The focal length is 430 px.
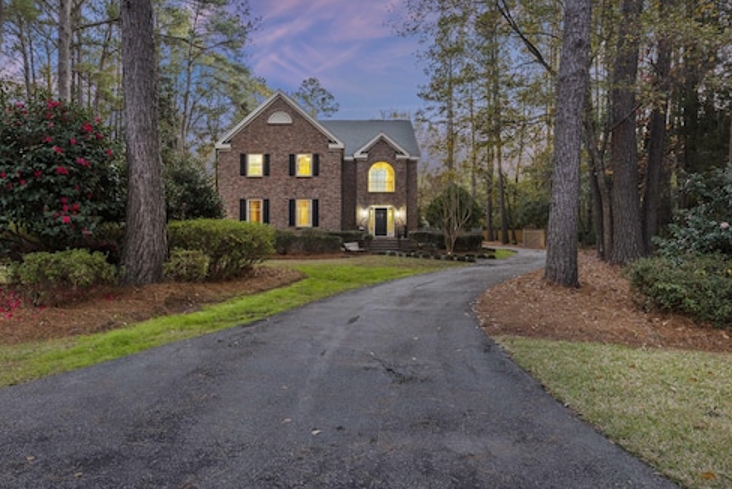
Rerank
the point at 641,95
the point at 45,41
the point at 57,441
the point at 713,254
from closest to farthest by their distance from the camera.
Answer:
1. the point at 57,441
2. the point at 713,254
3. the point at 641,95
4. the point at 45,41

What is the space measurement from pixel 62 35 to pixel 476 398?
50.6 feet

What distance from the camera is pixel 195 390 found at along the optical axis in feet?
11.2

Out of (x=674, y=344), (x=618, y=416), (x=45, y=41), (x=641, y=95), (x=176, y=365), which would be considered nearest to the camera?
(x=618, y=416)

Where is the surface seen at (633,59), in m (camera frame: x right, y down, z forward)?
(6.25, -4.39, 10.66)

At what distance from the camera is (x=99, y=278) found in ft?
21.1

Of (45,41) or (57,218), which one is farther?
(45,41)

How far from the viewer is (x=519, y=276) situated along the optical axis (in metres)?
10.2

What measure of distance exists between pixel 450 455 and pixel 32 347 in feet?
15.2

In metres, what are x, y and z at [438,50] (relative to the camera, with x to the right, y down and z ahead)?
(1.91, -5.27, 11.72)

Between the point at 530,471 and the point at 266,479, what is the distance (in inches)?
56.1

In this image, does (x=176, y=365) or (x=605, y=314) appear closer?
(x=176, y=365)

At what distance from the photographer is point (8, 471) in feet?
7.04

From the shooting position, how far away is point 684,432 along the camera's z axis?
9.75 feet

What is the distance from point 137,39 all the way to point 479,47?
30.9ft

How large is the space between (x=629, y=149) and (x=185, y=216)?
38.7 ft

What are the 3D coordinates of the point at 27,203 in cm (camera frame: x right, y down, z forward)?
(-498, -61, 581)

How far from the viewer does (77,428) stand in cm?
266

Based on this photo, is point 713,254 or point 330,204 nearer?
point 713,254

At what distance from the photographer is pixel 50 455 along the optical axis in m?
2.33

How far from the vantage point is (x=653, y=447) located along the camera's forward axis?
9.02 feet

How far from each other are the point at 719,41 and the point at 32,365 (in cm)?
1231

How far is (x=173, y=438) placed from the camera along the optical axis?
260cm
